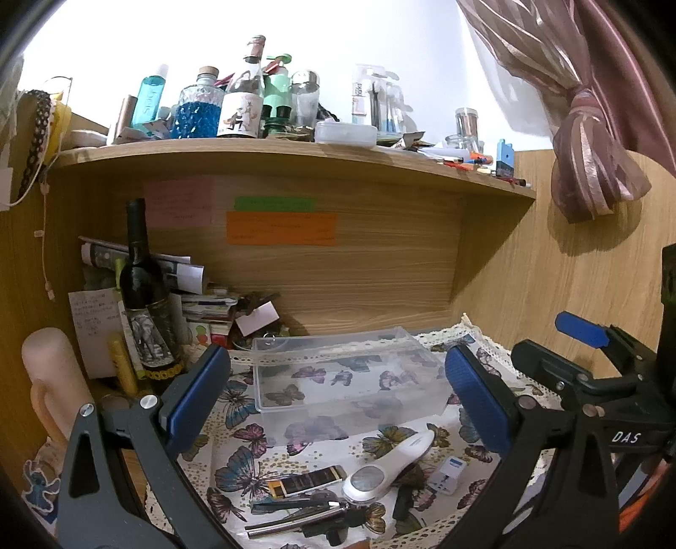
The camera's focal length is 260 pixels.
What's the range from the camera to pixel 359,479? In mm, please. Roughly 195 mm from the viewpoint.
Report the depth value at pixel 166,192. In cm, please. About 38 cm.
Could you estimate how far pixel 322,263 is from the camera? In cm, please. The camera is 51 cm from pixel 322,263.
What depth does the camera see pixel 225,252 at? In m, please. Close to 0.45 m.
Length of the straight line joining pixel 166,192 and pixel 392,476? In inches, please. They're about 21 in apart.
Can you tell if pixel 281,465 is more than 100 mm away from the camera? Yes.
